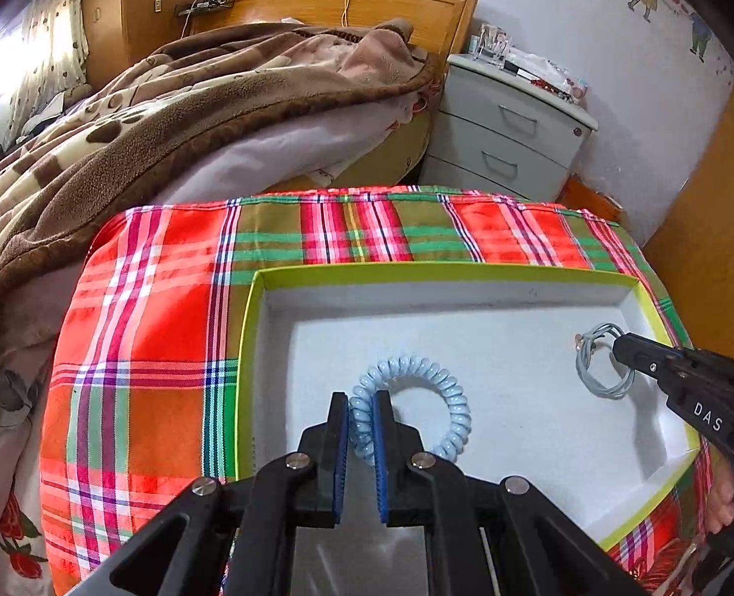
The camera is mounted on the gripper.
Straight-line distance, point (319,518) to point (140,406)?
[a] 39.2 cm
[b] 5.7 cm
[c] 20.7 cm
[d] 10.9 cm
-> d
distance from camera to point (319,518)?
[a] 19.8 cm
[b] 5.6 cm
[c] 10.5 cm
[d] 3.0 cm
-> b
What is the depth value of point (140,406)?
[a] 10.7 cm
[b] 6.6 cm
[c] 17.4 cm
-> a
What's the depth to point (449,536)?
[a] 2.3 cm
[b] 4.4 cm
-> b
Say which is more distant from the camera: point (287,313) or point (172,141).
[a] point (287,313)
[b] point (172,141)
-> b
